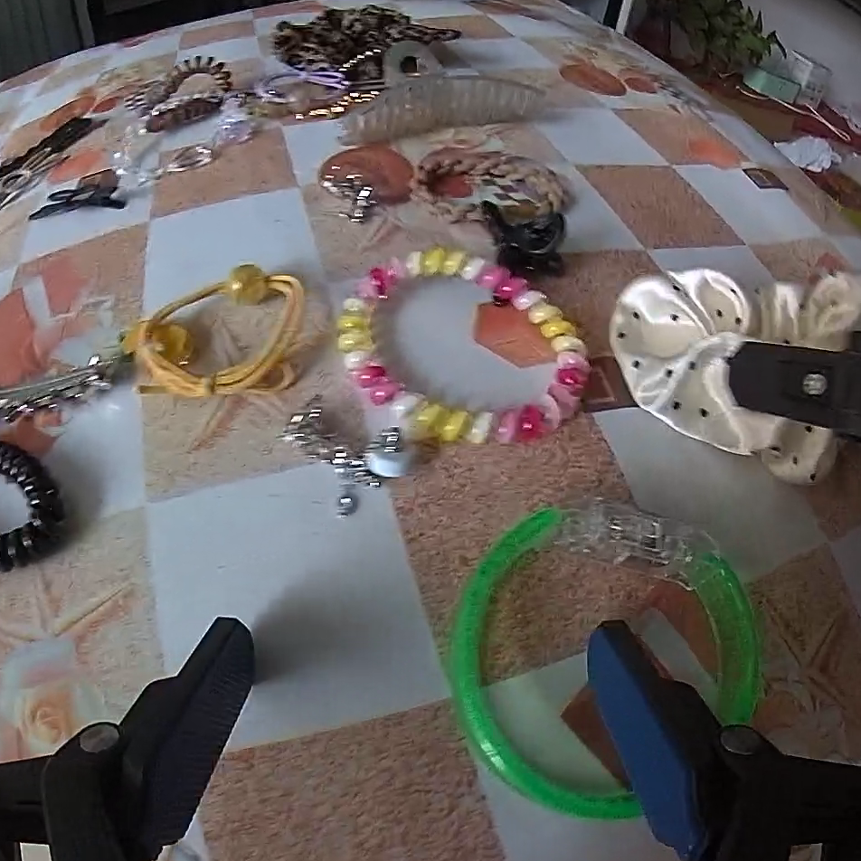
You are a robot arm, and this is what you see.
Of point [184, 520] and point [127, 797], point [184, 520] is lower.
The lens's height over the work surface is 5.0 inches.
